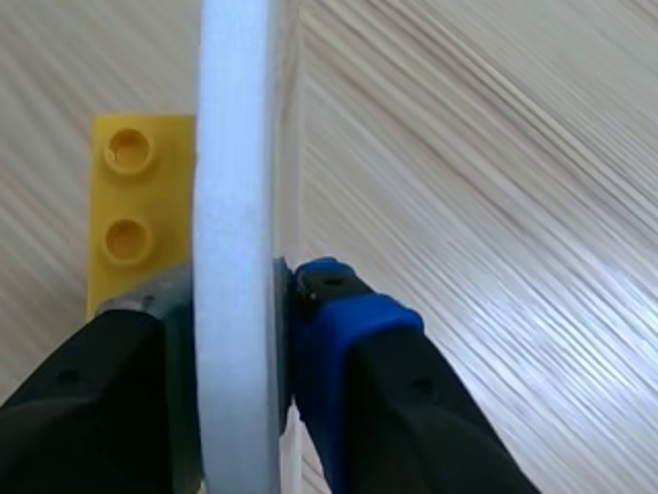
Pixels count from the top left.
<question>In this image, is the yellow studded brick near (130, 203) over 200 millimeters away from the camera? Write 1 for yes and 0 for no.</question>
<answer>0</answer>
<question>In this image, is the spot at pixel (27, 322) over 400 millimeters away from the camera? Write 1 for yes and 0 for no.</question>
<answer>0</answer>
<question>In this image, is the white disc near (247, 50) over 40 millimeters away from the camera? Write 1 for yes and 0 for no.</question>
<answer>1</answer>
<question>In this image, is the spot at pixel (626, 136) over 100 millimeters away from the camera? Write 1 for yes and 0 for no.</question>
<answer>1</answer>
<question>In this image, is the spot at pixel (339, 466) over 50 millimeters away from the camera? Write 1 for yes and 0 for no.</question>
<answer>1</answer>
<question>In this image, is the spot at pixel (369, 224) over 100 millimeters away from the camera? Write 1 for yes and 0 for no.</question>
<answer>1</answer>
